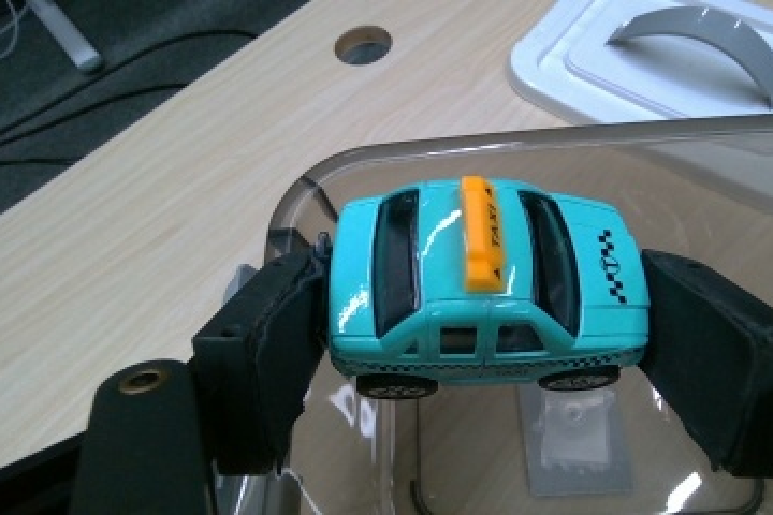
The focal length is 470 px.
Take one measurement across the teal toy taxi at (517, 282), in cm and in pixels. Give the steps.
Physical span ≈ 6.1 cm
Edges: (328, 292), (644, 277)
Apparent span = √((644 − 328)² + (292 − 277)²) = 316 px
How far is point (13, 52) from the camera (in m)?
1.43
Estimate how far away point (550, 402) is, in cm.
25.1
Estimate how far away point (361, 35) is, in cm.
40.3
